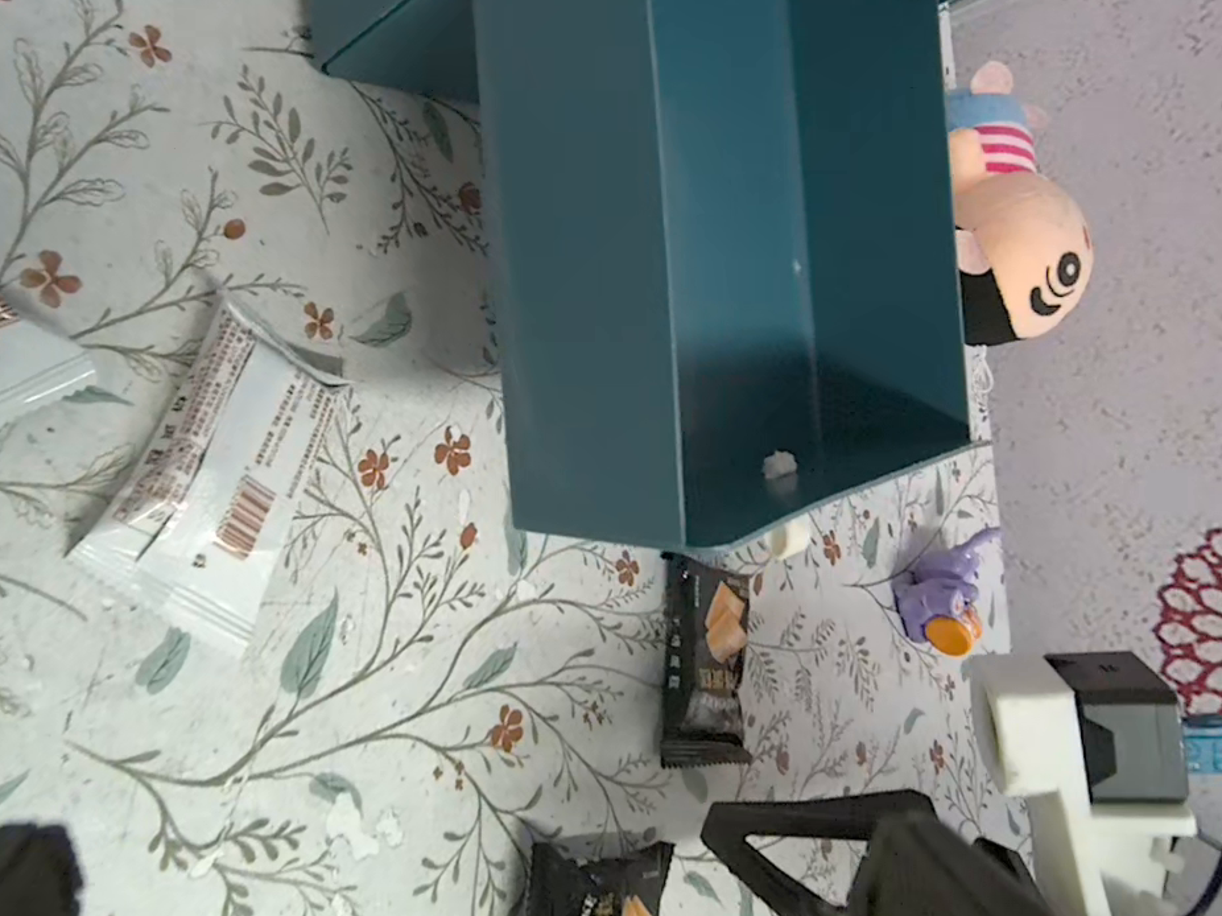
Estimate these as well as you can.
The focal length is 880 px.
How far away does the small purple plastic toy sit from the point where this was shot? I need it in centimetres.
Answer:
Depth: 53.3 centimeters.
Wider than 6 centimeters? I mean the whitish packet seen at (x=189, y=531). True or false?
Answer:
false
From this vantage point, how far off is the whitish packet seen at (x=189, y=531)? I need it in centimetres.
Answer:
Somewhere near 23.5 centimeters.
